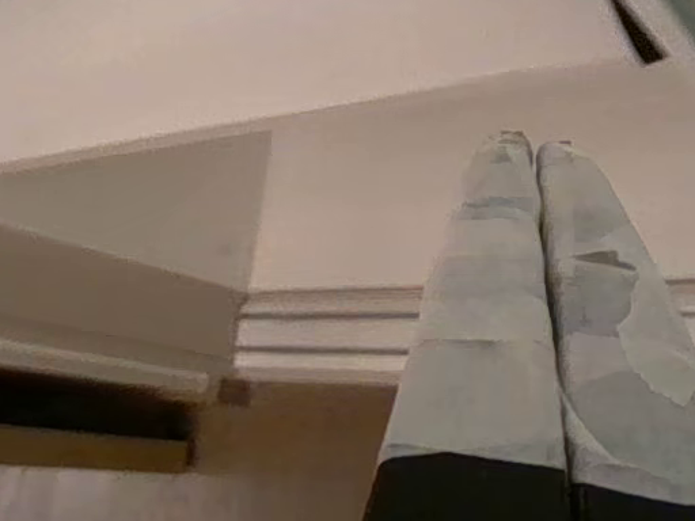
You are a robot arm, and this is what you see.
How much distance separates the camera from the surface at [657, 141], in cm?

85.8 cm

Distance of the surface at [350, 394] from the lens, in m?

1.111 m

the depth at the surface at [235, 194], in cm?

113.0 cm

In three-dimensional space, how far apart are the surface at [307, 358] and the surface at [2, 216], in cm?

38.1 cm

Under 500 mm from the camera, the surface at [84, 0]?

No

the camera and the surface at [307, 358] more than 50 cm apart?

Yes

